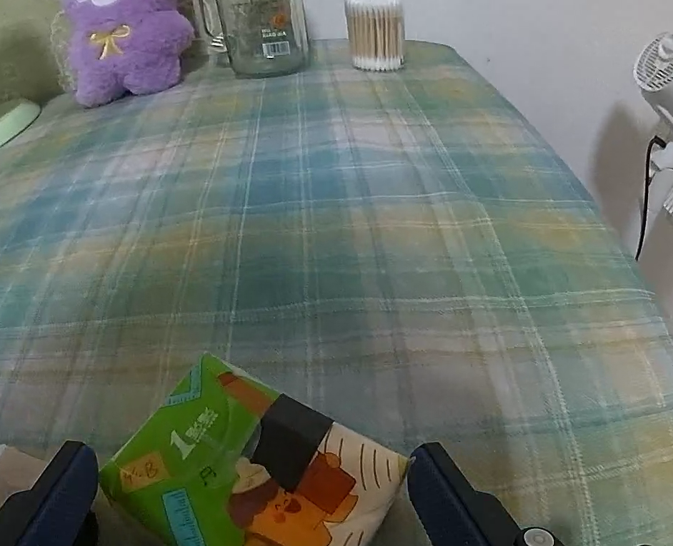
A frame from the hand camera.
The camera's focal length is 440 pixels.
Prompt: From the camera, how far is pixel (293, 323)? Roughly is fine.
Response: 17 cm.

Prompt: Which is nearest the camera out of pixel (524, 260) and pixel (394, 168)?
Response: Pixel (524, 260).

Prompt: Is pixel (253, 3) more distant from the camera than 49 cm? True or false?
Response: False.

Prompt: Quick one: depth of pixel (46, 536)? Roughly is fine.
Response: 6 cm.

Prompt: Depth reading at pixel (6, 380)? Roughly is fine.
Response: 15 cm.

